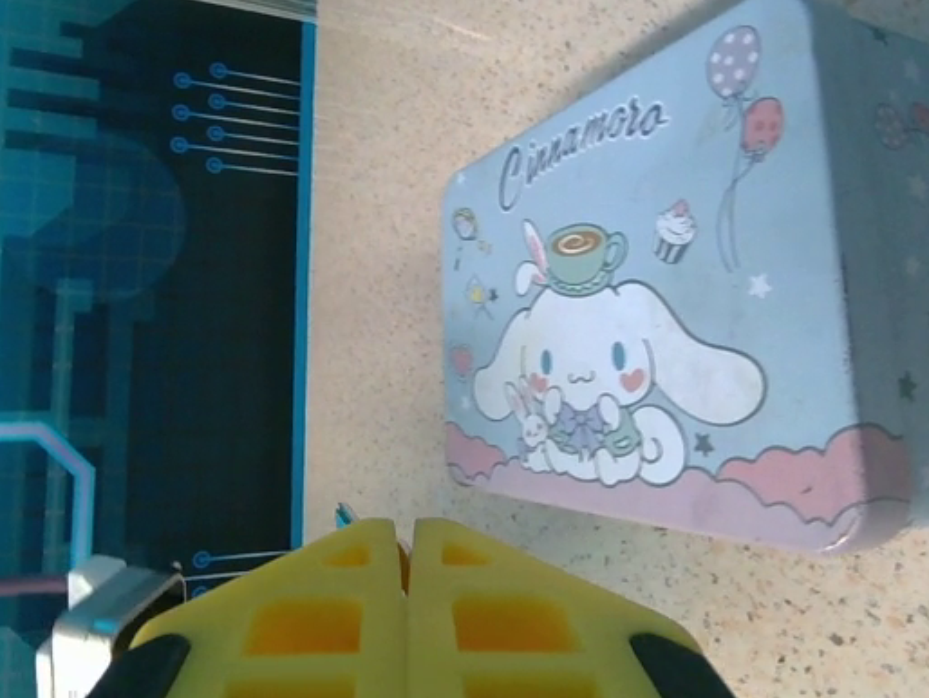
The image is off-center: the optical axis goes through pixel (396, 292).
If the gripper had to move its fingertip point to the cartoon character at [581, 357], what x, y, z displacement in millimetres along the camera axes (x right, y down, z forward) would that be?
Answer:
(56, -15, 126)
